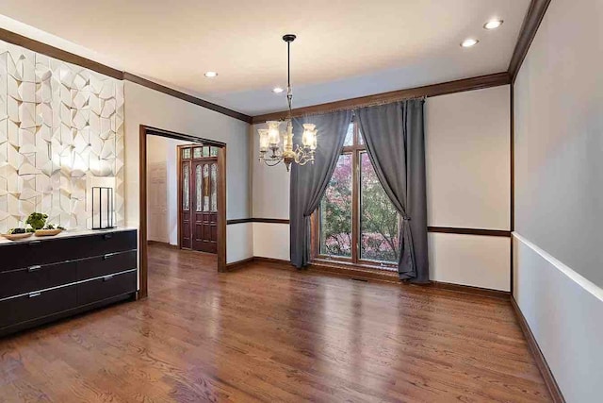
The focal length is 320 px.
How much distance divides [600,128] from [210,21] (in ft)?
9.51

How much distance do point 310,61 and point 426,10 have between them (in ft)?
4.61

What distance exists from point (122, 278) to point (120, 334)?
1.03m

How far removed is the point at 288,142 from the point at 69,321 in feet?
9.93

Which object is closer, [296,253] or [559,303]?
[559,303]

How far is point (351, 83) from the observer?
4434 mm

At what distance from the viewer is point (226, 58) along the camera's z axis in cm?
362

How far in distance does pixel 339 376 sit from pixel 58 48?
431 centimetres

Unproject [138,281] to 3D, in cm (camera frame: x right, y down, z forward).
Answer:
(-213, 104, 411)

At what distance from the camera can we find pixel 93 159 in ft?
12.4

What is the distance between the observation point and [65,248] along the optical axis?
131 inches

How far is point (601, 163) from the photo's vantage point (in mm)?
1452

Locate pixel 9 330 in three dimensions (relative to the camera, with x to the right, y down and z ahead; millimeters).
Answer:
(-2738, 1212, 2965)

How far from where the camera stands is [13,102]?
3.15 metres

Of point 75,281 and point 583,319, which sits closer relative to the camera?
point 583,319

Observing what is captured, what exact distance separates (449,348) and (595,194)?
185 cm

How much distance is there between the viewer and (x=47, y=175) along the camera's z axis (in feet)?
11.1

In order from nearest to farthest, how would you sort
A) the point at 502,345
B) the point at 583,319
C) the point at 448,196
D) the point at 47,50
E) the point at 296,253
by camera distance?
the point at 583,319, the point at 502,345, the point at 47,50, the point at 448,196, the point at 296,253

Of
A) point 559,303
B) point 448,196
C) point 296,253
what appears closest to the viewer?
point 559,303

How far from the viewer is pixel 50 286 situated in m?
3.23

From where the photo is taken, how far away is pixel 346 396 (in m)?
2.12

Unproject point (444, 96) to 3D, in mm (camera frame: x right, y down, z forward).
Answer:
(2025, -1484, 4480)

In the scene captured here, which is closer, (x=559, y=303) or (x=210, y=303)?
(x=559, y=303)
